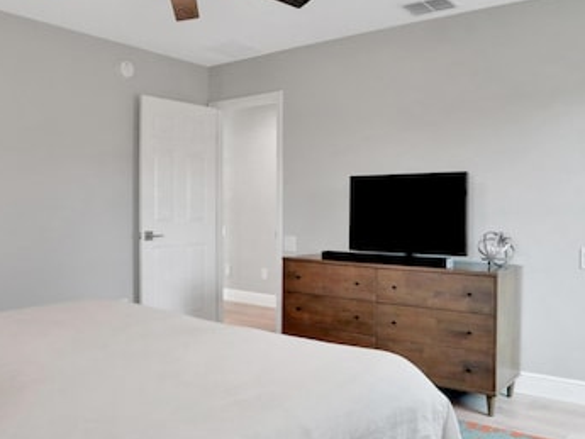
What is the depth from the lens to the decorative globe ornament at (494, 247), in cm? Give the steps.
Edge pixels: (477, 249), (515, 249)
True size across the line of sight ≈ 24.5 cm
Size in pixels = 515 − 477 = 38 px
Focal length ≈ 550 px
Distance = focal length × true size ÷ size in pixels = 550 × 24.5 ÷ 38 = 354.6 cm
